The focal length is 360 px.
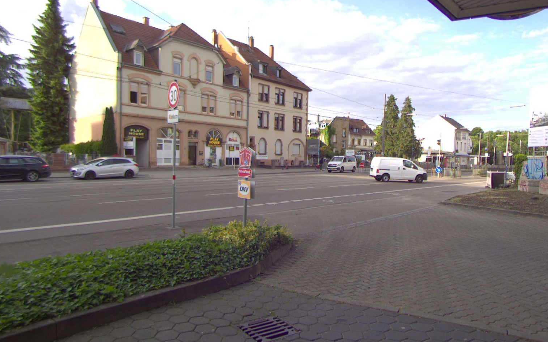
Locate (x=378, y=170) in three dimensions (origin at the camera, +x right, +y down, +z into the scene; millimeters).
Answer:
(8061, -23, 26913)

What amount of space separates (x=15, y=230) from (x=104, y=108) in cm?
2701

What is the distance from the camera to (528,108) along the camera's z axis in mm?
18510

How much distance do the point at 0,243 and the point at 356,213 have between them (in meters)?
8.70

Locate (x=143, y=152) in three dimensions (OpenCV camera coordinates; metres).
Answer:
(-13.10, -1.83, 36.54)

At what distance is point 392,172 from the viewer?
88.2 ft

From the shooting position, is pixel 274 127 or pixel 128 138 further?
pixel 274 127

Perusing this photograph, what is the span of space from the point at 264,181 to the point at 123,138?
17223mm

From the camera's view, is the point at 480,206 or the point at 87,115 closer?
the point at 480,206

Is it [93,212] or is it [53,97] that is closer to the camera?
[93,212]

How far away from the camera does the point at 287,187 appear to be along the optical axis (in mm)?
18880

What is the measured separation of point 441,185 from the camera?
23.1 metres

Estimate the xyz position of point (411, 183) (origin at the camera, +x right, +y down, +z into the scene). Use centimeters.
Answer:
(956, 82, 2410)

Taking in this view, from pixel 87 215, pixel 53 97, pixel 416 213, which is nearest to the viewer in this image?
pixel 87 215

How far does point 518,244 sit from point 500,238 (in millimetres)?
641

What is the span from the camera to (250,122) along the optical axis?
149 ft

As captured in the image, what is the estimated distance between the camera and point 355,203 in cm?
1381

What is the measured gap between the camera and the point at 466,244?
6669mm

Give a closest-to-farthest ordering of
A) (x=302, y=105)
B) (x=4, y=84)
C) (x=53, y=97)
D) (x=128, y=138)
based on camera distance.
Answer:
(x=128, y=138) < (x=53, y=97) < (x=302, y=105) < (x=4, y=84)

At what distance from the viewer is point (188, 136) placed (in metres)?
38.9

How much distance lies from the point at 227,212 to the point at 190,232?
347 cm

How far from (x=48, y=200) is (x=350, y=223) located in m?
9.99

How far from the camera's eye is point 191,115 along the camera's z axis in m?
39.1
